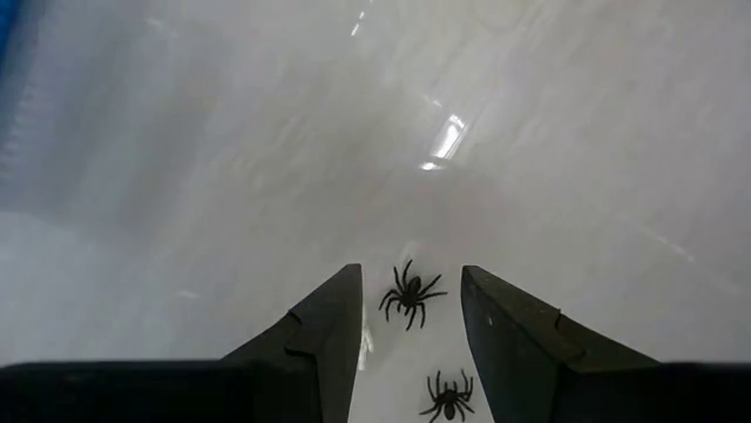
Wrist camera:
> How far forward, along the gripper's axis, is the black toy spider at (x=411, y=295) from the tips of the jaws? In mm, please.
70 mm
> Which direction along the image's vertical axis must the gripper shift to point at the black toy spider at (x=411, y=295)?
Down
